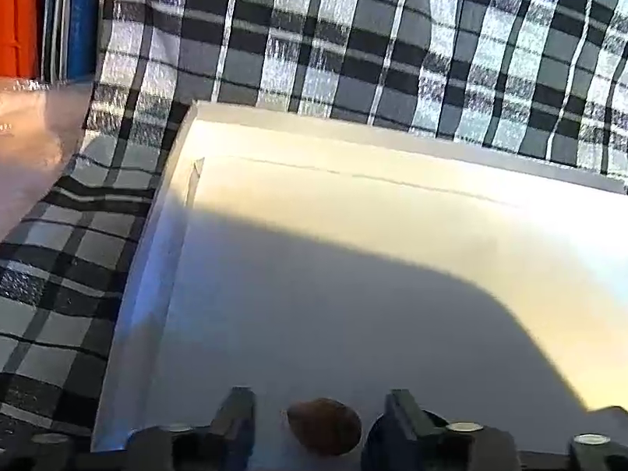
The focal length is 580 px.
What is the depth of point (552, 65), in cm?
31.1
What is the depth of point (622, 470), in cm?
8.3
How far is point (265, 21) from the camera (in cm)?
27.5
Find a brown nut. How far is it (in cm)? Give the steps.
Location: (325, 426)
Endpoints: (290, 426), (361, 426)
Apparent size = 361 - 290 = 71 px
True size ≈ 2.2 cm
Depth = focal length × true size / apparent size = 580 × 2.2 / 71 = 18.0 cm
